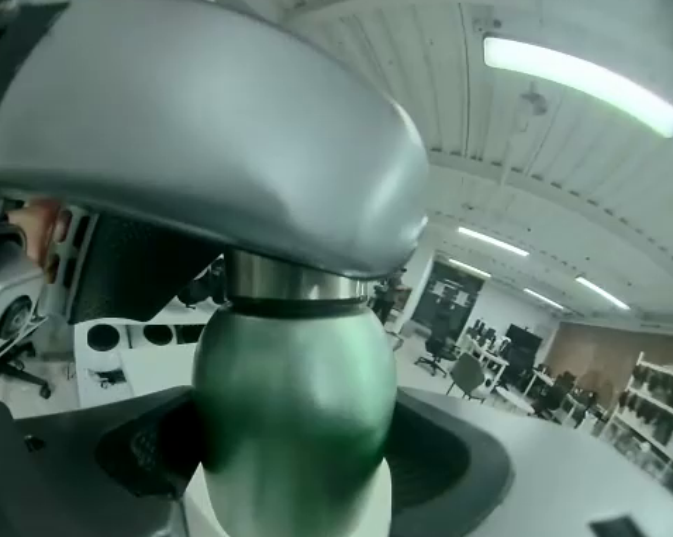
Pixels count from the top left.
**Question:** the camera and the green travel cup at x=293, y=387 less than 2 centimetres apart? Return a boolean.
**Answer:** false

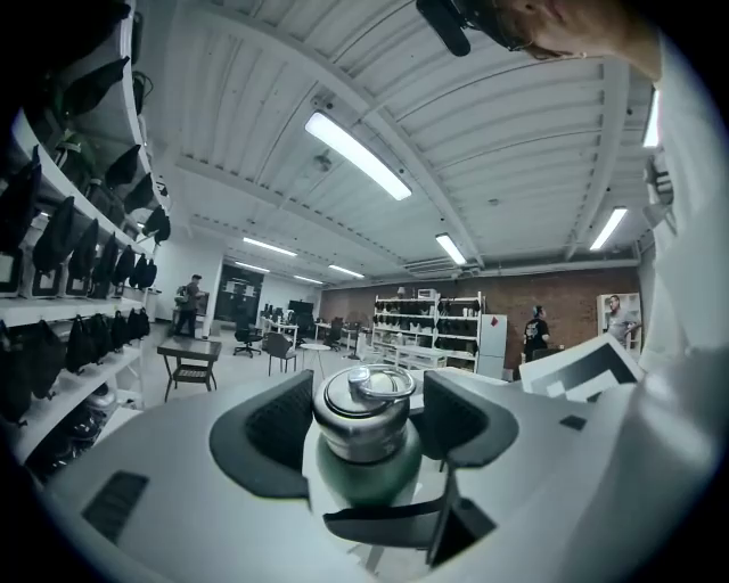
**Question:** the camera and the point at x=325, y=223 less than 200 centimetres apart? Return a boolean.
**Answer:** false

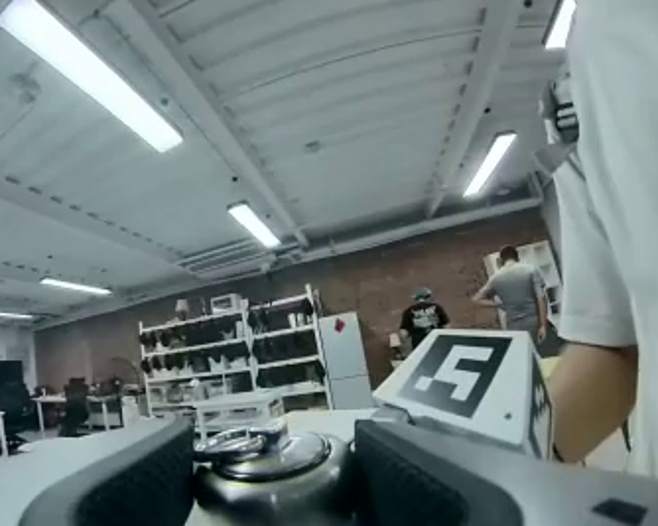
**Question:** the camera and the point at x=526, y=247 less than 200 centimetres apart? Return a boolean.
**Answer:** false

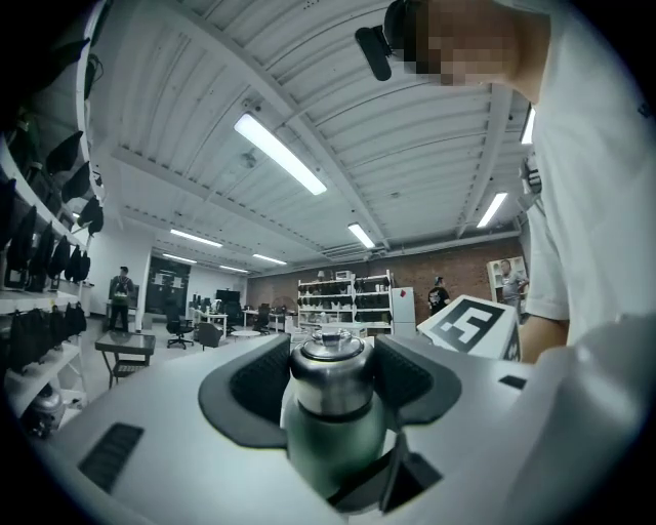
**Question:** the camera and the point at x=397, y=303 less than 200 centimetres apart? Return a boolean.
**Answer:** false

